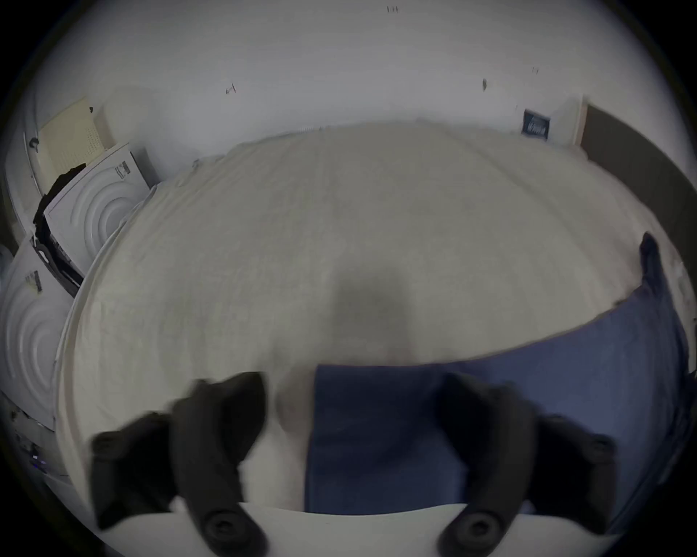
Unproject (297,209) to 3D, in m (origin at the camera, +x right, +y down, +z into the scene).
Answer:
(-0.055, -0.074, 0.207)

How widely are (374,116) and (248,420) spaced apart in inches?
34.65

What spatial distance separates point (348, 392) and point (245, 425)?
0.171 feet

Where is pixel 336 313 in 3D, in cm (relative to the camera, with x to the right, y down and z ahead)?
(-0.8, 2.1, 12.6)

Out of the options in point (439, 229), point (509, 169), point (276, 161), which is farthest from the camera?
point (276, 161)

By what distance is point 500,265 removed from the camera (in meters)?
0.132

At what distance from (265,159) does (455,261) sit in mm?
417

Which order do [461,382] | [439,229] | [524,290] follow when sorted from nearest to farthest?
[461,382] < [524,290] < [439,229]

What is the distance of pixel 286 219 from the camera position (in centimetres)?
19.8

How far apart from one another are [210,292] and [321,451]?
5.80 inches

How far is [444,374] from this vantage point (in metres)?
0.093

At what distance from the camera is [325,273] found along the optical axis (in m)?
0.147

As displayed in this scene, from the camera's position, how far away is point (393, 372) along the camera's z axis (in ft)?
0.322

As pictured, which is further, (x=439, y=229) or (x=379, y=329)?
(x=439, y=229)

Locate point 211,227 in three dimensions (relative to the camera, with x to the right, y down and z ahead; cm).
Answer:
(-17.2, -6.6, 21.8)

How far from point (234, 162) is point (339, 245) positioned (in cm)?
46.9

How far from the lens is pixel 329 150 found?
1.100ft

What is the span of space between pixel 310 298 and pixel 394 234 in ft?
0.280

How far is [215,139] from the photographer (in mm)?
653

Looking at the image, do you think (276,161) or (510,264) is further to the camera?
(276,161)

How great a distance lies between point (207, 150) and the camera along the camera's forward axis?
68.6cm

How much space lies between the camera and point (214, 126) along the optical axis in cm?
60.2

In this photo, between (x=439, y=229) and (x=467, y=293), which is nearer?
(x=467, y=293)
